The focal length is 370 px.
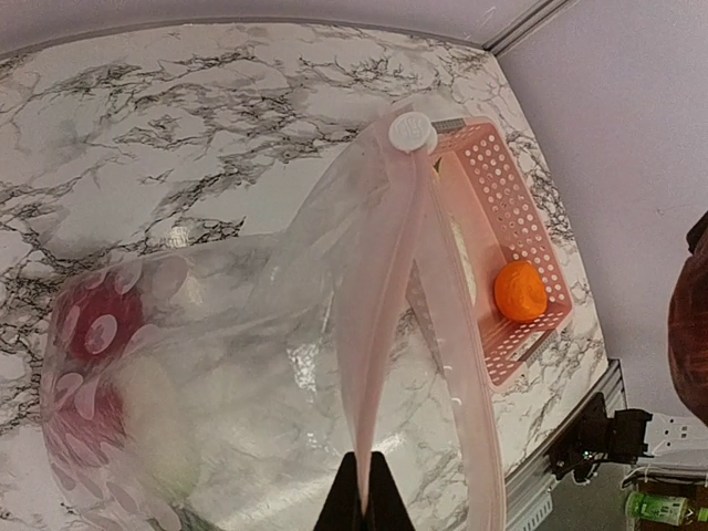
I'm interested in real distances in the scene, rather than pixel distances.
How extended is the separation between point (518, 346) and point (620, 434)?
0.896 feet

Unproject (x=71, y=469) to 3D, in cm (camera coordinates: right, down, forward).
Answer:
(-25.1, 17.1, 22.5)

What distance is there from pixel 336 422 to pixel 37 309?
0.31 m

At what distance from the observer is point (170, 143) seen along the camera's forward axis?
0.33 metres

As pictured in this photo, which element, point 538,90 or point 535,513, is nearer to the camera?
point 535,513

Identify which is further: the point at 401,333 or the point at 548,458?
the point at 548,458

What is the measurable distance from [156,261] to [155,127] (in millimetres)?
144

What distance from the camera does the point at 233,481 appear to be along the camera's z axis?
0.29 m

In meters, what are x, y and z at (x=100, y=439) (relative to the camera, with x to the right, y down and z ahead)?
(-0.221, 0.141, 0.242)

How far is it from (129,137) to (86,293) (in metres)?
0.16

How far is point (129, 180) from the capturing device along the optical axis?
30.7cm

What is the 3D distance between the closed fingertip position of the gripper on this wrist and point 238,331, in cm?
26.4

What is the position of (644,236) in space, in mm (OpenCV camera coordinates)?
(527, -68, 555)

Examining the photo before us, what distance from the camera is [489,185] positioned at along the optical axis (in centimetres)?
49.6

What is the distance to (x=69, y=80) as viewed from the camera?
28.5 cm

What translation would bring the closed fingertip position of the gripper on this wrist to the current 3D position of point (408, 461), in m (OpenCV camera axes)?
(0.053, 0.160, 0.290)

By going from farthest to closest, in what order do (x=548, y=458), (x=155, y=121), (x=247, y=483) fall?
(x=548, y=458) → (x=155, y=121) → (x=247, y=483)

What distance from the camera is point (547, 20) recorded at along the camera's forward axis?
0.57 metres

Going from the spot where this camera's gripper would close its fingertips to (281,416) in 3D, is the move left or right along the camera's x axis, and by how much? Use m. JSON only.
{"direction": "left", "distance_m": 0.076}

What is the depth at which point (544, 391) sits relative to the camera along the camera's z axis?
0.52m

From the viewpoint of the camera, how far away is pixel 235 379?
0.32 m

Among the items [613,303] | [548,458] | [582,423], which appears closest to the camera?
[548,458]

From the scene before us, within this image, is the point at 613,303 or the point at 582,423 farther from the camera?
the point at 613,303

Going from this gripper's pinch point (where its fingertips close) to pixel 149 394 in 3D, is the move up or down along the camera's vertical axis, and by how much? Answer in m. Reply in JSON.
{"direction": "down", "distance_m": 0.051}

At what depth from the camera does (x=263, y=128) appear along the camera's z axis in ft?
1.27

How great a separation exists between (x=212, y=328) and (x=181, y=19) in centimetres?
38.9

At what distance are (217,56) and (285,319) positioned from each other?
32.1cm
